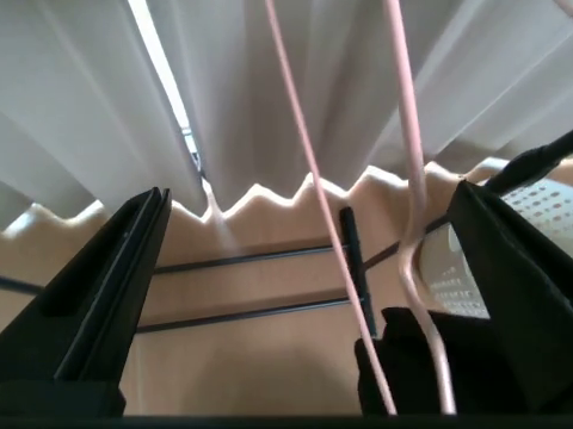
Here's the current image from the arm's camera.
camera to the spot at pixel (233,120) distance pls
roughly 78 cm
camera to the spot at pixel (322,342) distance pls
roughly 114 cm
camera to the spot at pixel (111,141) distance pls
roughly 78 cm
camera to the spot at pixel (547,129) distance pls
roughly 105 cm
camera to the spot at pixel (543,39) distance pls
roughly 65 cm
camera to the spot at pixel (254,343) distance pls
roughly 112 cm
